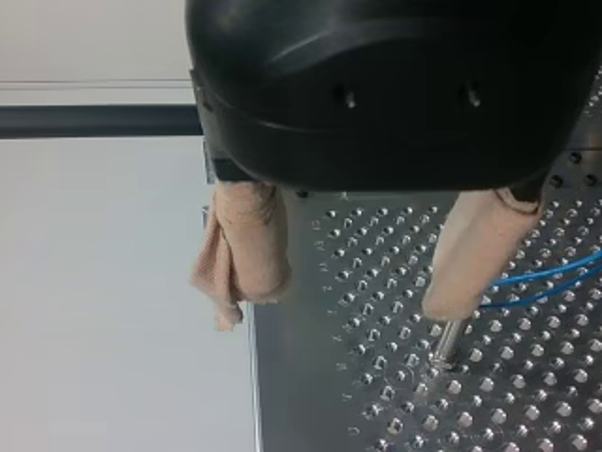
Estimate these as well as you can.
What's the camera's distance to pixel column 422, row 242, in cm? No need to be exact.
41 cm.
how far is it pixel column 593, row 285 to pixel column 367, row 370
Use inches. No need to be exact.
7 in.
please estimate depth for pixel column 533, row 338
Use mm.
356 mm.
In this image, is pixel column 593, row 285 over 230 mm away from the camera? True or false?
True.
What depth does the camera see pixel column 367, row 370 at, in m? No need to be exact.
0.34 m.
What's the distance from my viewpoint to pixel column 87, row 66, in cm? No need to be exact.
169 cm.
